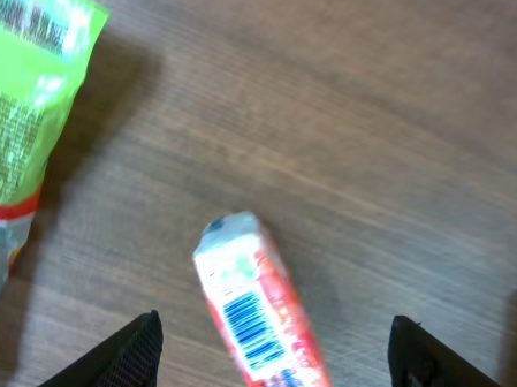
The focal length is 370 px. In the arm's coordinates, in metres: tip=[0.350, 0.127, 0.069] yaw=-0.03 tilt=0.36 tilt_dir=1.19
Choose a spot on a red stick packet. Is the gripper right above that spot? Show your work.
Red stick packet: at (257, 310)
Going straight down, the gripper lands at: (264, 295)
Error right in the image ≈ -0.002 m
Error up in the image ≈ -0.005 m
Image right, in the arm's axes = (cos(yaw), sin(yaw)) = (cos(-0.03), sin(-0.03)) = (1.000, -0.030)
Image up, in the arm's axes = (-sin(yaw), cos(yaw)) = (0.030, 1.000)
Move = error right × image right + error up × image up = -0.002 × (1.000, -0.030) + (-0.005) × (0.030, 1.000) = (-0.002, -0.005) m
New position = tip + move = (0.350, 0.127) + (-0.002, -0.005) = (0.348, 0.122) m
Length of the move = √((-0.002)² + (-0.005)²) = 0.005 m
Lined up (within 0.02 m)? 0.005 < 0.02, so yes
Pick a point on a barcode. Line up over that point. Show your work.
Barcode: at (259, 344)
Going straight down, the gripper lands at: (264, 295)
Error right in the image ≈ -0.001 m
Error up in the image ≈ -0.017 m
Image right, in the arm's axes = (cos(yaw), sin(yaw)) = (cos(-0.03), sin(-0.03)) = (1.000, -0.030)
Image up, in the arm's axes = (-sin(yaw), cos(yaw)) = (0.030, 1.000)
Move = error right × image right + error up × image up = -0.001 × (1.000, -0.030) + (-0.017) × (0.030, 1.000) = (-0.002, -0.017) m
New position = tip + move = (0.350, 0.127) + (-0.002, -0.017) = (0.348, 0.110) m
Length of the move = √((-0.002)² + (-0.017)²) = 0.017 m
Already lined up (within 0.02 m)? 0.017 < 0.02, so yes
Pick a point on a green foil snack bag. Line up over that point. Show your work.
Green foil snack bag: at (4, 40)
Going straight down, the gripper lands at: (264, 295)
Error right in the image ≈ -0.093 m
Error up in the image ≈ 0.086 m
Image right, in the arm's axes = (cos(yaw), sin(yaw)) = (cos(-0.03), sin(-0.03)) = (1.000, -0.030)
Image up, in the arm's axes = (-sin(yaw), cos(yaw)) = (0.030, 1.000)
Move = error right × image right + error up × image up = -0.093 × (1.000, -0.030) + 0.086 × (0.030, 1.000) = (-0.090, 0.089) m
New position = tip + move = (0.350, 0.127) + (-0.090, 0.089) = (0.260, 0.216) m
Length of the move = √((-0.090)² + 0.089²) = 0.127 m
Already lined up (within 0.02 m)? 0.127 ≥ 0.02, so no
